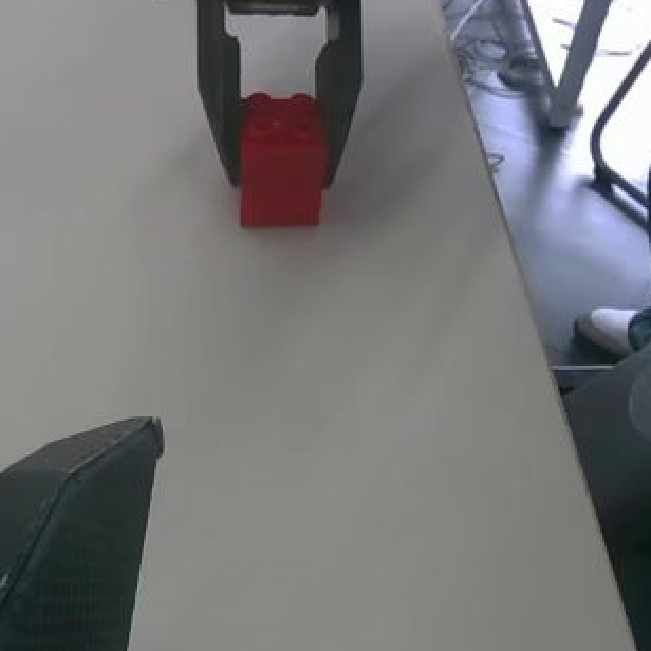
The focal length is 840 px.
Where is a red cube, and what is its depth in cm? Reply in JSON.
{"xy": [282, 163], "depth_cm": 29.6}
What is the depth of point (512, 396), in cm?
26.8
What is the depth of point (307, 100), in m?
0.31
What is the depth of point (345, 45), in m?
0.30
